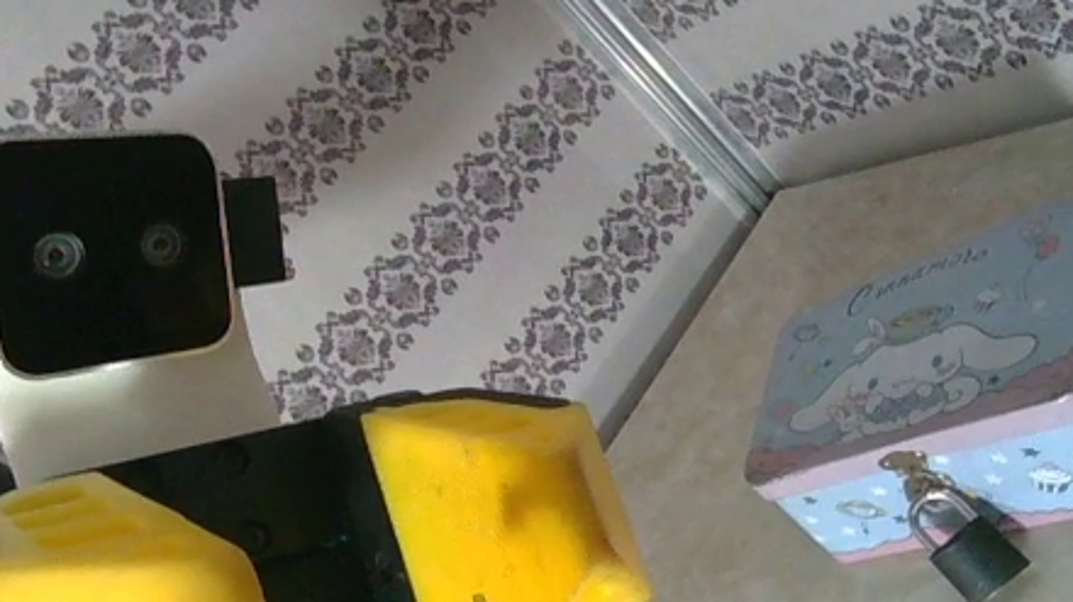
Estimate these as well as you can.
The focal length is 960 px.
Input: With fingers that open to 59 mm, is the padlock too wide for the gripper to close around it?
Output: No.
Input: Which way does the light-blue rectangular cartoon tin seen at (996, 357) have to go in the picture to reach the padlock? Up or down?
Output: Down.
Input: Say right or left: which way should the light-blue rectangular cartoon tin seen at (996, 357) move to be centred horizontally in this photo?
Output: Left.
